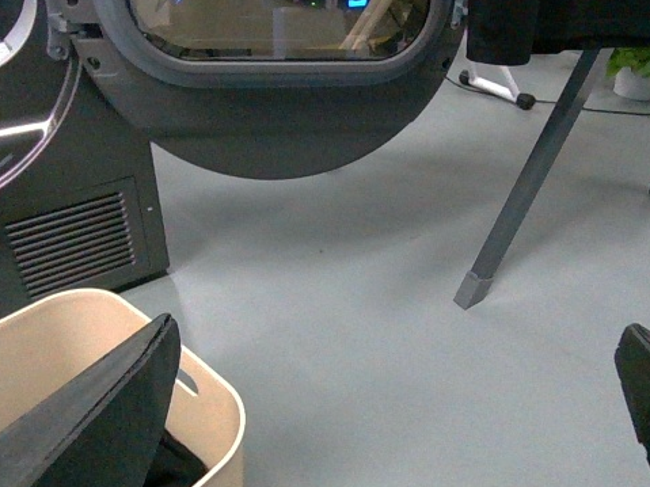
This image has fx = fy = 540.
the spot at pixel (406, 480) distance from lens - 644 millimeters.
the spot at pixel (68, 109) depth estimate - 723 millimeters.
closest to lens, the spot at pixel (460, 337) or the spot at pixel (183, 90) - The spot at pixel (183, 90).
the spot at pixel (471, 308) camera range - 929 millimeters.
estimated depth of the spot at pixel (451, 297) - 953 millimeters.
sensor-to-spot at pixel (505, 229) distance - 907 millimeters.
